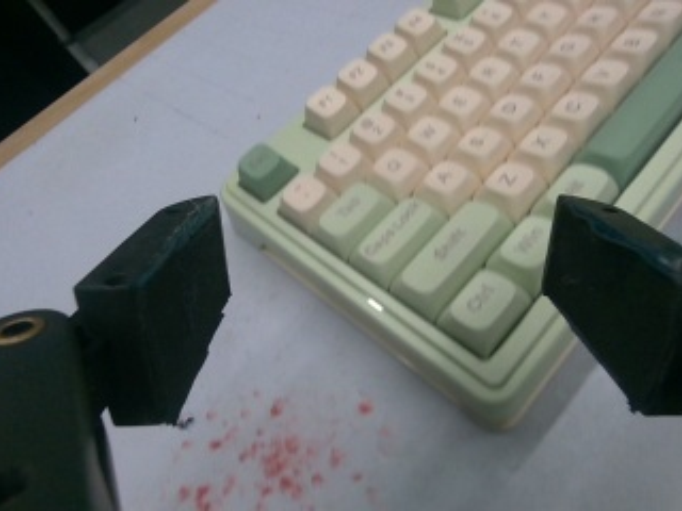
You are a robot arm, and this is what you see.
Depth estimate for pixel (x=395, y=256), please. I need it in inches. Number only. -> 5.7
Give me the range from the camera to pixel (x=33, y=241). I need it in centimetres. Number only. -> 27.6
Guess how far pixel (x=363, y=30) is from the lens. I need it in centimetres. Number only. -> 28.7
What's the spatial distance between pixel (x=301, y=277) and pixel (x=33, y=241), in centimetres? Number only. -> 18.7
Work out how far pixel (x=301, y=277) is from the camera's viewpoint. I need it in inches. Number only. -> 7.4
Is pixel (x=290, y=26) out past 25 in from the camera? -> No.
